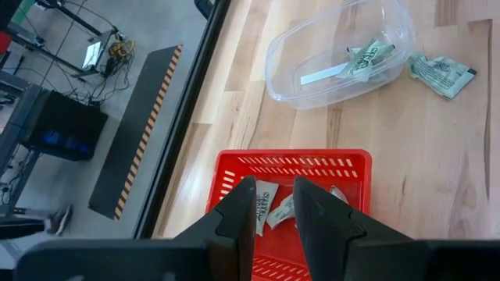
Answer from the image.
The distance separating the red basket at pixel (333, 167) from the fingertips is 5 inches.
